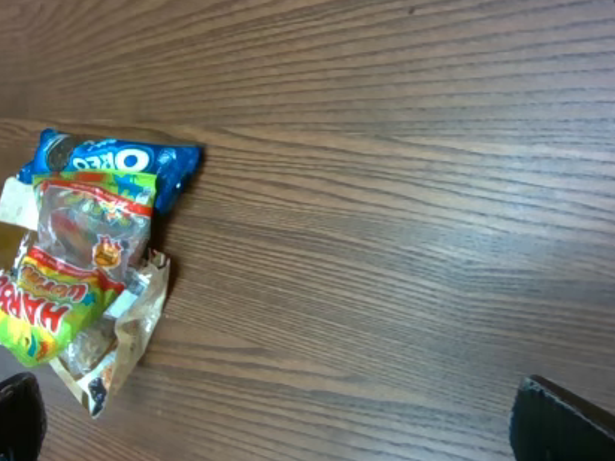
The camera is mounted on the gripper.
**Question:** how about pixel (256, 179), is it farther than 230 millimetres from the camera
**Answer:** Yep.

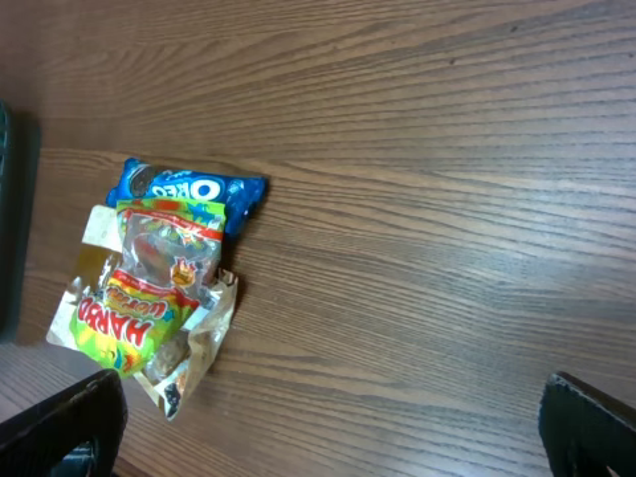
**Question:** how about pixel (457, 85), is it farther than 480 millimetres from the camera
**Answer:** Nope.

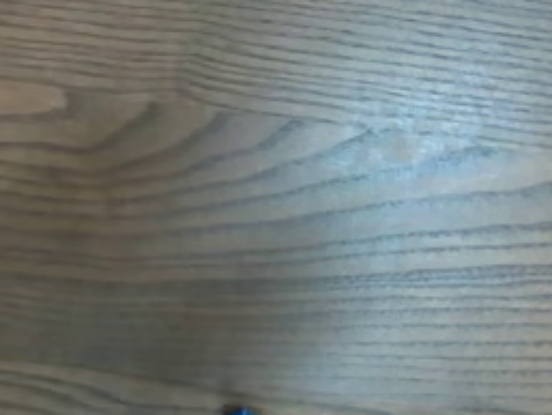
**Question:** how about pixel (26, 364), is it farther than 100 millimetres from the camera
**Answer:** Yep.

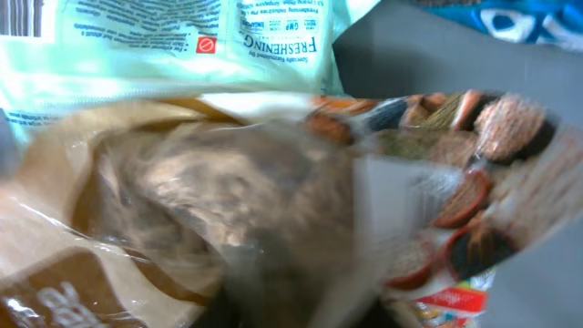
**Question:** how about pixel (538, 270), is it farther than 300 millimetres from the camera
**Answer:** Nope.

